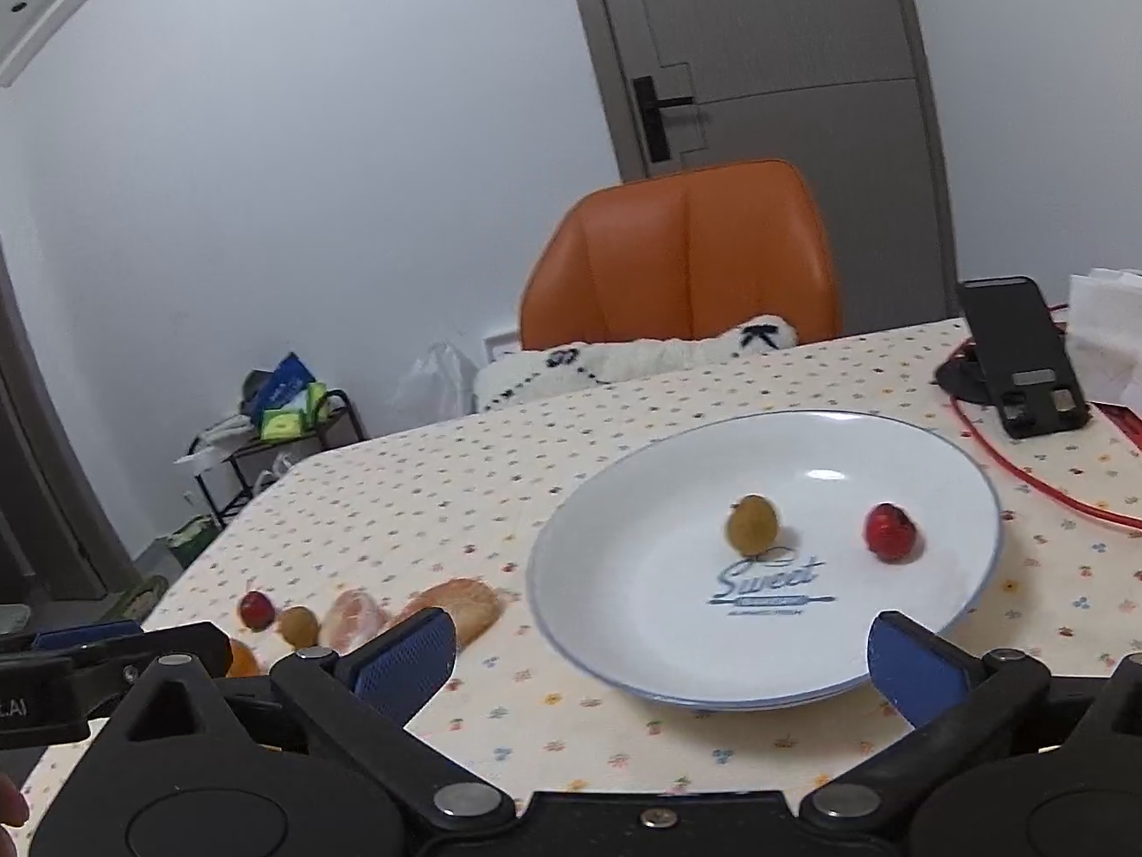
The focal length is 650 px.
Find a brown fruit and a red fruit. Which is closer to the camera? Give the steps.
Brown fruit: at (752, 527), depth ≈ 29.9 cm
Red fruit: at (891, 534), depth ≈ 26.8 cm
Compare the depths: 26.8 < 29.9
Closer to the camera: red fruit
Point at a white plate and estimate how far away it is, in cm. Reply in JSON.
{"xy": [641, 592], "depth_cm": 30.3}
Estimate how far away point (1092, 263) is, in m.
0.971
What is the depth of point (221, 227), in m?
1.639
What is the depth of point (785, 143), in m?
1.545
